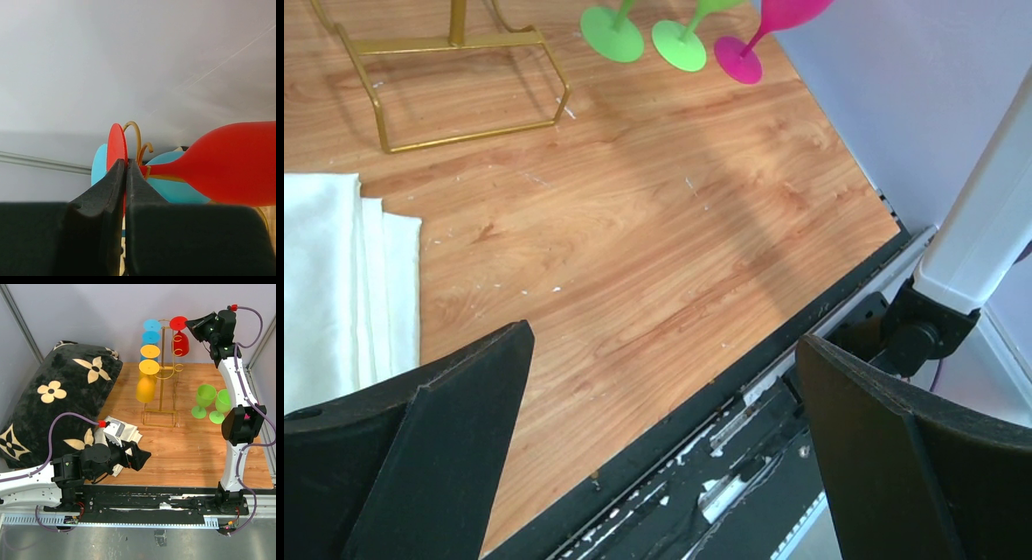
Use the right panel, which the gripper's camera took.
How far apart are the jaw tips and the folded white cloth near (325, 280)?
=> ~250 millimetres
